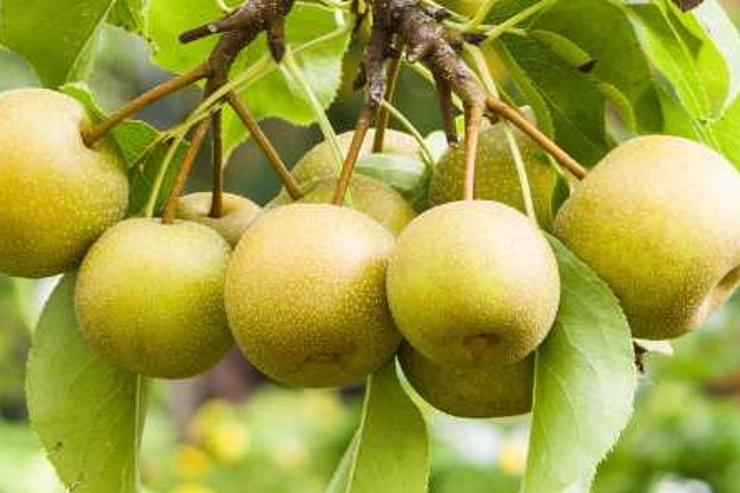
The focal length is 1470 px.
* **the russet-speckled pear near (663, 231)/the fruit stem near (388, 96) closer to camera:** The russet-speckled pear.
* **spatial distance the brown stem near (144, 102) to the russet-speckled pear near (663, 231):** 7.3 inches.
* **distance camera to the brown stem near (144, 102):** 20.5 inches.
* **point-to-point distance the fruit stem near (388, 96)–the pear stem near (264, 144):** 2.9 inches.
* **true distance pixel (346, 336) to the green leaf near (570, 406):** 3.1 inches.
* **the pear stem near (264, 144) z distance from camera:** 22.0 inches.
